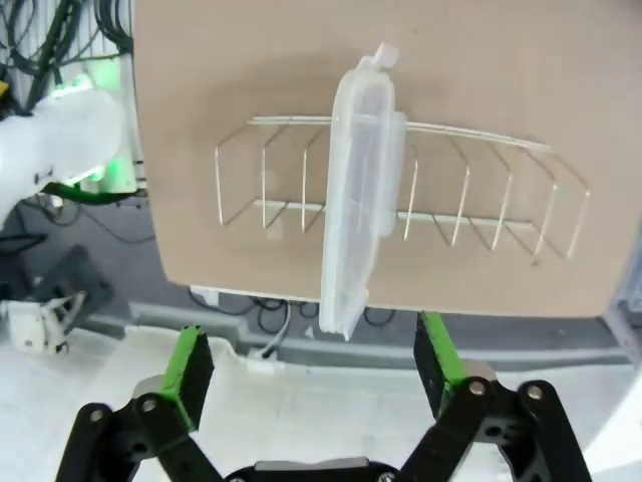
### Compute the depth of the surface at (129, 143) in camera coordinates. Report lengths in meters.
about 0.53 meters

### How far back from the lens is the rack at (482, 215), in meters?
about 0.36 meters

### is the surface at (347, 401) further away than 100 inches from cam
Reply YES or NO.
NO

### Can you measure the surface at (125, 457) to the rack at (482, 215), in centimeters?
about 37 centimeters

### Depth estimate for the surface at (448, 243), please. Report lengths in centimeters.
about 38 centimeters

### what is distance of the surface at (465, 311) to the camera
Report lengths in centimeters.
about 41 centimeters

